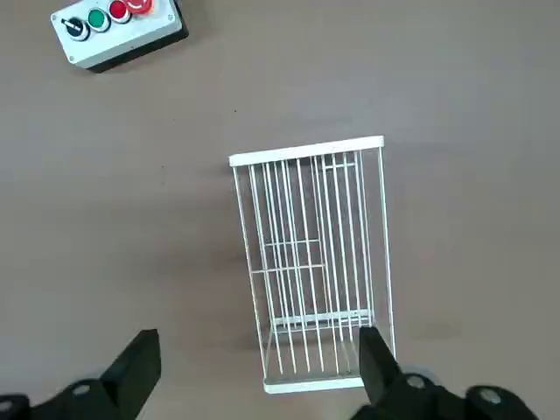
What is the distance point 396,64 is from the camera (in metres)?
0.527

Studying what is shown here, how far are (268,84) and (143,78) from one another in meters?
0.203

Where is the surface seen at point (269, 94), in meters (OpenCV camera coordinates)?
(-0.019, -0.188, 0.544)

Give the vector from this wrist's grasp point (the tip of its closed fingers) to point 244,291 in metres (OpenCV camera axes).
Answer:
(-0.057, 0.088, 0.448)

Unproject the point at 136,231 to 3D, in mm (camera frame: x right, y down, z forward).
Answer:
(-253, 35, 593)

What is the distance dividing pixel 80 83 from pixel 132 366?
58.5 cm

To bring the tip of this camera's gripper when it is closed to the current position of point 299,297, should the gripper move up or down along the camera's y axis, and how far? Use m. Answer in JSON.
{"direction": "down", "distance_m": 0.093}

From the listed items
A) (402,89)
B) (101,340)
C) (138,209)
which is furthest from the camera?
(101,340)

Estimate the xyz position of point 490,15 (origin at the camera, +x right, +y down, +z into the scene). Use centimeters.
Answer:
(31.7, -29.7, 50.9)

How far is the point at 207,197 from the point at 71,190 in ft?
0.791

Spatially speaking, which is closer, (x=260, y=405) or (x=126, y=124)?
(x=126, y=124)

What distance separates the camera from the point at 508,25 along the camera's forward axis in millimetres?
510

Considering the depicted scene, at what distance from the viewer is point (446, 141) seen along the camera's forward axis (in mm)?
544

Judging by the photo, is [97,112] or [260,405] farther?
[260,405]

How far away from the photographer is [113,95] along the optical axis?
1.822ft

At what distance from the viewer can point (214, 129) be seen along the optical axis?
1.830ft

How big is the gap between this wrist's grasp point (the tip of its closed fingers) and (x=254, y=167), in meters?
0.427

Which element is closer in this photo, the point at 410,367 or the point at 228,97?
the point at 228,97

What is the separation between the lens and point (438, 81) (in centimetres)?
52.9

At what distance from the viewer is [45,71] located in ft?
1.814

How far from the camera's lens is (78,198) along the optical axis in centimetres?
58.8

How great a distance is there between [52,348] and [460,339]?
757mm

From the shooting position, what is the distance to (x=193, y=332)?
0.622 m

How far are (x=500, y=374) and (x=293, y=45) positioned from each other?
0.676 metres

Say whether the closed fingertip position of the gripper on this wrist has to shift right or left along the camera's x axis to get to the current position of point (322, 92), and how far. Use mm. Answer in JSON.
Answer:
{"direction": "right", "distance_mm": 74}

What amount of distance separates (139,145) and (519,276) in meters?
0.684

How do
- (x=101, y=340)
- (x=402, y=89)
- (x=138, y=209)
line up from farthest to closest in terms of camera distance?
(x=101, y=340), (x=138, y=209), (x=402, y=89)
